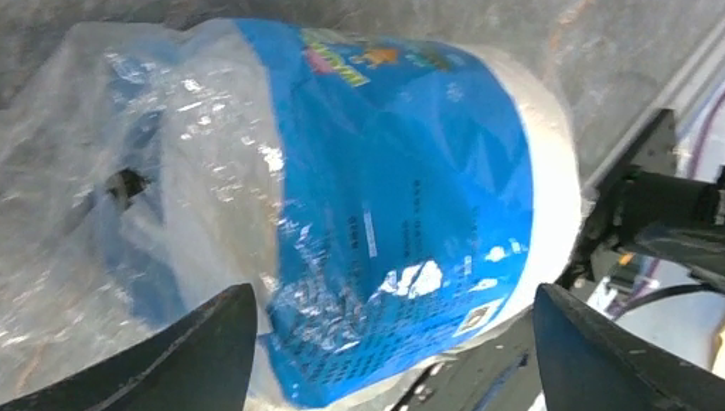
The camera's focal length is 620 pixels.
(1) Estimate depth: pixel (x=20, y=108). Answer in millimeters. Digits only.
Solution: 186
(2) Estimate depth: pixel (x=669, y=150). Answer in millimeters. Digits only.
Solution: 502
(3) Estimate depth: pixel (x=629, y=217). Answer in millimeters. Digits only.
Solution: 438
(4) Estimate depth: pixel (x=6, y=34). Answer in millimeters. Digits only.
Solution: 180
